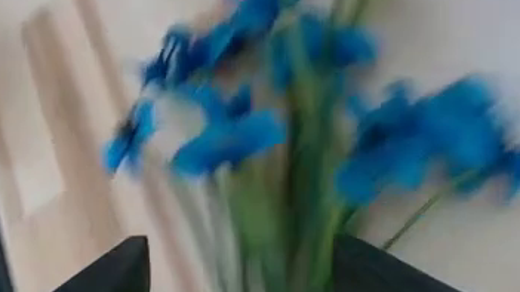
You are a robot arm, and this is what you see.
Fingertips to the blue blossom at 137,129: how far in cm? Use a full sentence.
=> Right now, the blue blossom at 137,129 is 13.7 centimetres from the gripper tips.
